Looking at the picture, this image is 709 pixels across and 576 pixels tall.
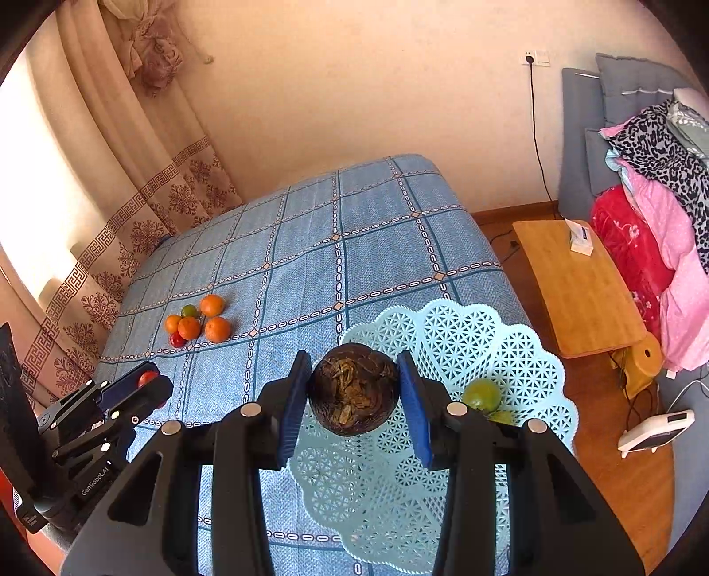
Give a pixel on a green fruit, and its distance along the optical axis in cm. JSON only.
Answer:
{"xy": [482, 395], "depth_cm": 18.9}

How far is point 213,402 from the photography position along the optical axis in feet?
0.985

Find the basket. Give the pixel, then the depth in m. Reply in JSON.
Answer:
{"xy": [465, 336], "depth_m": 0.227}

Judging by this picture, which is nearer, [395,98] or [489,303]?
[489,303]

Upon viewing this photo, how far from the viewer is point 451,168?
1149 millimetres

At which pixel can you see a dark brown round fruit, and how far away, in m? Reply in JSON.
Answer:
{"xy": [353, 392], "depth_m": 0.105}

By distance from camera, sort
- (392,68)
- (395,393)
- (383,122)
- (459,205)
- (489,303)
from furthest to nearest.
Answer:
(383,122)
(392,68)
(459,205)
(489,303)
(395,393)

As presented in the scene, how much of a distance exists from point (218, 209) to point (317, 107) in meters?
0.669

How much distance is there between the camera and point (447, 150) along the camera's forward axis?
1084mm

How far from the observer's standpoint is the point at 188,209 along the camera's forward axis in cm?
85.6

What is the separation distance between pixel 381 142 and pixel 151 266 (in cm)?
101.7

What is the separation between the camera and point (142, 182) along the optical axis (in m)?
0.655

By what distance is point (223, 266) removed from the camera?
18.96 inches

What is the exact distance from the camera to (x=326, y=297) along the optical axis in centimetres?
35.1

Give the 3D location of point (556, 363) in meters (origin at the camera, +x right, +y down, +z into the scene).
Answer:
(0.159, 0.056, 0.162)

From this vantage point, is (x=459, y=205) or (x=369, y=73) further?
(x=369, y=73)

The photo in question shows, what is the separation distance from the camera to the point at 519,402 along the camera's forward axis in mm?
185

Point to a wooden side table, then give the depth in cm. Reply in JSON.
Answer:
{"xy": [576, 283], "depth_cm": 67.3}

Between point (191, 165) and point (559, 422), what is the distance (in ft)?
4.572

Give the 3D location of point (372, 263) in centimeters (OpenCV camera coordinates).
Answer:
(2.8, -3.6, 36.0)

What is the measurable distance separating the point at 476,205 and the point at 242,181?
3.977 ft
